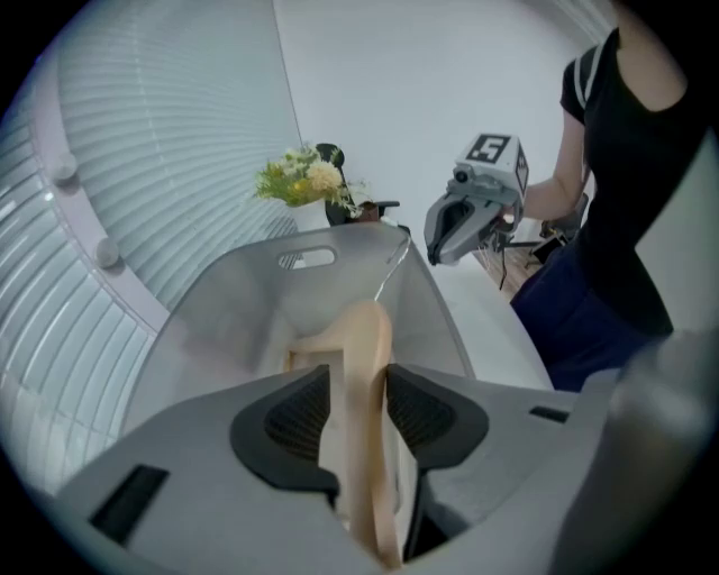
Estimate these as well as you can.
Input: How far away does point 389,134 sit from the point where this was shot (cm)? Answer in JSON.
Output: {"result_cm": 90.8}
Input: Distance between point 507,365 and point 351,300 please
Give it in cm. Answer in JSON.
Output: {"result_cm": 33.0}
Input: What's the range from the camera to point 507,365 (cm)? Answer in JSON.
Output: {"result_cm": 24.8}
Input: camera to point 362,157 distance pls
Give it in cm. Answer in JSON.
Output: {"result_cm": 100.3}
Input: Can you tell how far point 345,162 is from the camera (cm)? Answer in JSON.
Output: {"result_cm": 100.6}
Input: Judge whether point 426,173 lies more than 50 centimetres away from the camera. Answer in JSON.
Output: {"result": true}
